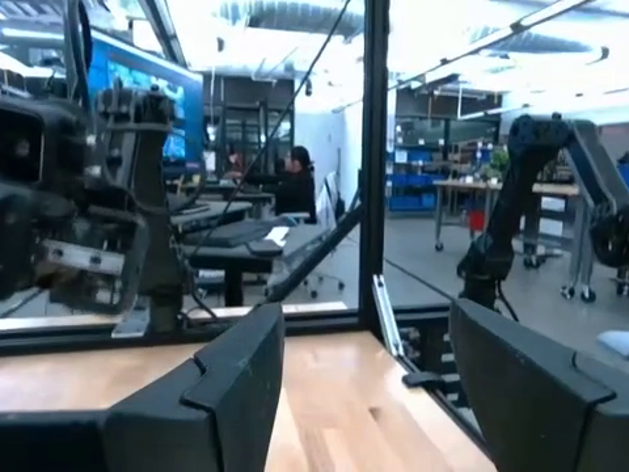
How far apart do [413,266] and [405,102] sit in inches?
100.25

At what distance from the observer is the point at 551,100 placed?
215.34 inches

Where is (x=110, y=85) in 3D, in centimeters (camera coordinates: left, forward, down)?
(61.2, 128.6, -45.1)

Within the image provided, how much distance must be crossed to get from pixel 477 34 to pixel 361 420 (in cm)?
526.5

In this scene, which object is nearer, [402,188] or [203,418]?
[203,418]

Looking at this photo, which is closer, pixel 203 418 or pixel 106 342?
pixel 203 418

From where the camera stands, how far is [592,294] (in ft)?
11.944

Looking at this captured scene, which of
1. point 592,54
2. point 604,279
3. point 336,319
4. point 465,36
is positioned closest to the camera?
point 336,319

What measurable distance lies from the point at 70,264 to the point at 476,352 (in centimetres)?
22.2

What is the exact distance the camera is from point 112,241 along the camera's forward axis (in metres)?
0.238

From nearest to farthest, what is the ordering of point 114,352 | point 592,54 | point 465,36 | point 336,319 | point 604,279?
point 114,352, point 336,319, point 604,279, point 465,36, point 592,54

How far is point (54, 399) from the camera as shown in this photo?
0.543 metres

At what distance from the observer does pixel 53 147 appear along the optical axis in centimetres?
25.7

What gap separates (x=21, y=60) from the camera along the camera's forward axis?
5.057 meters

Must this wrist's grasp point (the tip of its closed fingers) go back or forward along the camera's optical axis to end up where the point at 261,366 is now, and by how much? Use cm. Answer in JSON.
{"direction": "back", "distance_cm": 2.8}

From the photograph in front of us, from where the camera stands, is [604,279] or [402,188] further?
[402,188]

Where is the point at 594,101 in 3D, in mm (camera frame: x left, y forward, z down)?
(-3619, 5368, -1737)

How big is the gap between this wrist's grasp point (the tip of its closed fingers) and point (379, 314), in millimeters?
652

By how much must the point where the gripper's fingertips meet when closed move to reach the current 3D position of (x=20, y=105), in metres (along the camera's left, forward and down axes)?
(0.184, 0.140, -0.096)

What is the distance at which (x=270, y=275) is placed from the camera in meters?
1.190

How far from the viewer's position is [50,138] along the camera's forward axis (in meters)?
0.254

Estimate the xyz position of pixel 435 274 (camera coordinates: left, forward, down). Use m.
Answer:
(-1.198, 4.158, 0.382)

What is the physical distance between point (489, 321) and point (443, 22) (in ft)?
17.377

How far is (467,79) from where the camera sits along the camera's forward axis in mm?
5637

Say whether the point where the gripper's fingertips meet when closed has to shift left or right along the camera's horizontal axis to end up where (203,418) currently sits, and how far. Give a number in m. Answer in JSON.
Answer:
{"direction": "left", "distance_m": 0.027}

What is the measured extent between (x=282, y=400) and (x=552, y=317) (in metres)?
3.266

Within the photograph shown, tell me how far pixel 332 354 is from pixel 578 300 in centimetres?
373.7
